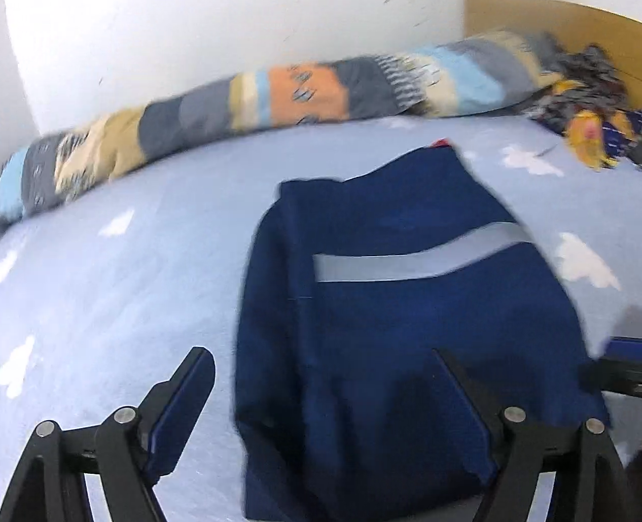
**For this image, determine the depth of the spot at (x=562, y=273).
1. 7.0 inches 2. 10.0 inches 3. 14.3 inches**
2. 10.0 inches

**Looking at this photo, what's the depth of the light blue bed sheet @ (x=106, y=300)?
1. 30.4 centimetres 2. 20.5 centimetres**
1. 30.4 centimetres

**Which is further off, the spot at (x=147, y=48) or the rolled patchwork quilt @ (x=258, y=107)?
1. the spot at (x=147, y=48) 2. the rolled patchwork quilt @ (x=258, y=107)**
1. the spot at (x=147, y=48)

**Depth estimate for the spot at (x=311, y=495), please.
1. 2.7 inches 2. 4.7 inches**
2. 4.7 inches

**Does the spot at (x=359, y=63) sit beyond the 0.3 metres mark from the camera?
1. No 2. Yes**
2. Yes

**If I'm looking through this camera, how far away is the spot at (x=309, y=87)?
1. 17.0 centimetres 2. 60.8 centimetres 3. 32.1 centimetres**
2. 60.8 centimetres

